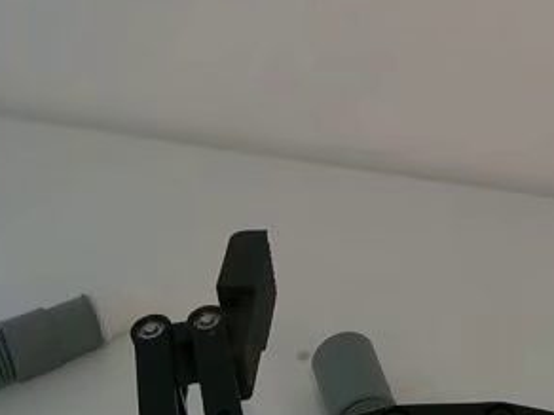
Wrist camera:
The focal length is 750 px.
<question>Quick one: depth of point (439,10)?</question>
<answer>~15.9 in</answer>
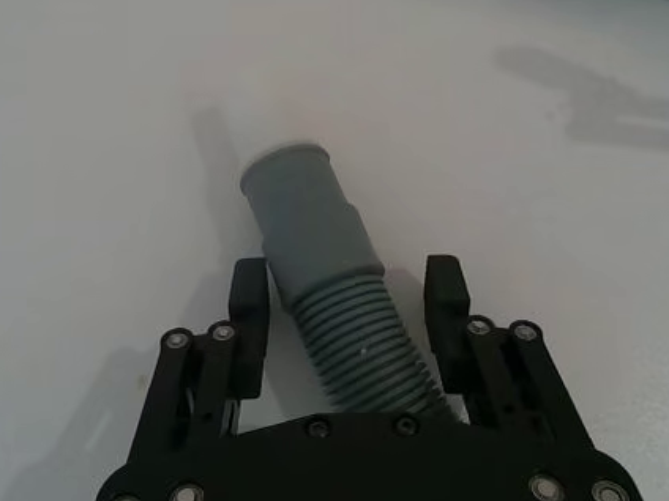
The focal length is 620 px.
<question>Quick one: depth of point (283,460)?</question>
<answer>~4.1 in</answer>
